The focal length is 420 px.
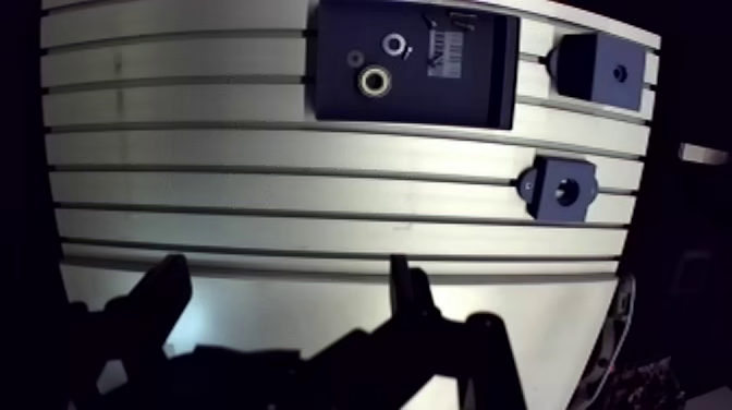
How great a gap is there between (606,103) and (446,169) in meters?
0.198

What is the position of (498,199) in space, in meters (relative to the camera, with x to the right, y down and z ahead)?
(0.163, -0.021, 0.482)

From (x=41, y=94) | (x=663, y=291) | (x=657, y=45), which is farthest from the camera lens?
(x=663, y=291)

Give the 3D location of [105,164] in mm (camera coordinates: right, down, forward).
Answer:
(-308, -63, 431)

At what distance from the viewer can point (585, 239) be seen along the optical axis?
0.512 meters

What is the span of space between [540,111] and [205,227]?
16.42 inches

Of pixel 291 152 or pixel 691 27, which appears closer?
pixel 291 152

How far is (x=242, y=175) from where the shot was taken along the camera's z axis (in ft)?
1.481

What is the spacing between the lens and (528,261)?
51.9 centimetres

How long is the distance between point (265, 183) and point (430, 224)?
196mm

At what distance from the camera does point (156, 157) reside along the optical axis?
435 millimetres

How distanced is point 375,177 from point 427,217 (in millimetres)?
80

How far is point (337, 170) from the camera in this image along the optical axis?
0.463 m

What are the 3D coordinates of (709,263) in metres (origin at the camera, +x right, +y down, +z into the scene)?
(1.975, 0.267, 1.748)

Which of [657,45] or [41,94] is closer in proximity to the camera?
[41,94]

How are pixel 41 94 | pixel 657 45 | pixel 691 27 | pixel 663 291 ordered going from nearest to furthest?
pixel 41 94, pixel 657 45, pixel 691 27, pixel 663 291

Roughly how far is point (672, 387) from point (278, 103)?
246.7 centimetres

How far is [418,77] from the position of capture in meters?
0.420

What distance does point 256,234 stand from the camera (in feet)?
1.563

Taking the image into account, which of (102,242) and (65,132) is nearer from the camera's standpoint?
(65,132)

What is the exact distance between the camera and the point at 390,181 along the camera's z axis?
0.466 metres

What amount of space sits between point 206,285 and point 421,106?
32.5cm

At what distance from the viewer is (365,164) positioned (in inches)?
17.96
